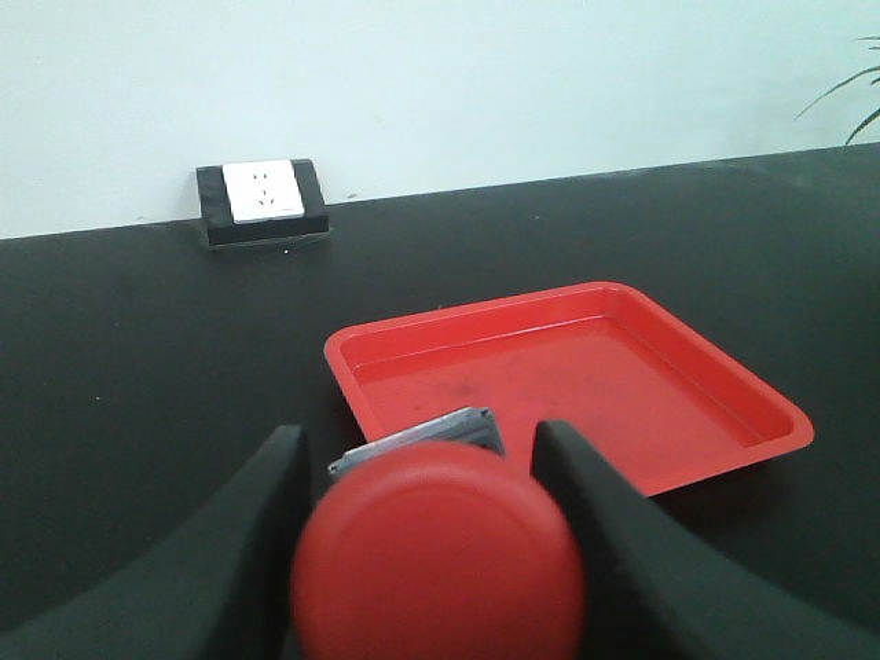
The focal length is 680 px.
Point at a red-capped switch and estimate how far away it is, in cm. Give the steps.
Pixel: (437, 564)
Edges: (303, 534), (571, 534)
Apparent span = 571 - 303 = 268 px
Physical span ≈ 3.4 cm
Distance from the camera = focal length × physical span / apparent span = 680 × 3.4 / 268 = 8.6 cm
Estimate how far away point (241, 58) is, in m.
0.814
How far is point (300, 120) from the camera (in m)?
0.878
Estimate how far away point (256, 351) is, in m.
0.634
